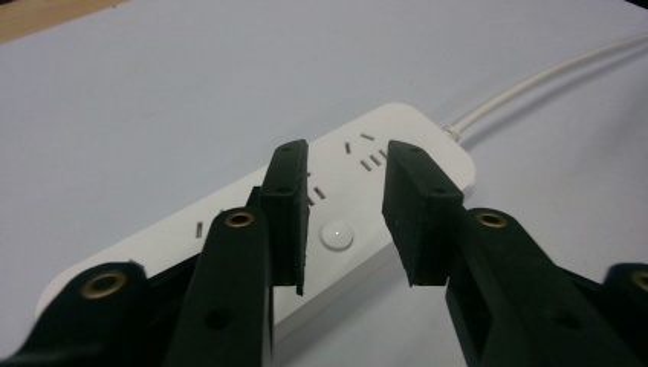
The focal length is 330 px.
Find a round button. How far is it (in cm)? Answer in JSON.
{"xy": [336, 231], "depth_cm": 14.9}
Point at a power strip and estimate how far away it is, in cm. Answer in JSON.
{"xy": [349, 248], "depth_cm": 14.6}
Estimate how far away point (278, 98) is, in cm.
23.8
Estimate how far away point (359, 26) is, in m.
0.292
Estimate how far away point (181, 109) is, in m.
0.228
